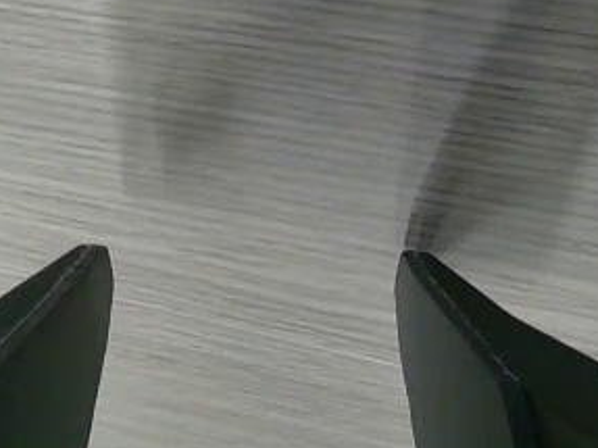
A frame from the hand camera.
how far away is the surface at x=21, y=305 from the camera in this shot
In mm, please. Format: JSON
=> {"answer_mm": 109}
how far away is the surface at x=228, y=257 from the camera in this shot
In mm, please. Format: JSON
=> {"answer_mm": 167}
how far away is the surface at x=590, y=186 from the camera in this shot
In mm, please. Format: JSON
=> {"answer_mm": 132}
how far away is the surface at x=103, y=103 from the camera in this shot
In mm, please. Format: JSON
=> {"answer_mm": 144}
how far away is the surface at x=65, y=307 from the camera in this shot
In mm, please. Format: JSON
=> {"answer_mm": 116}
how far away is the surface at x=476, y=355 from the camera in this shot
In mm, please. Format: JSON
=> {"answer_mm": 96}
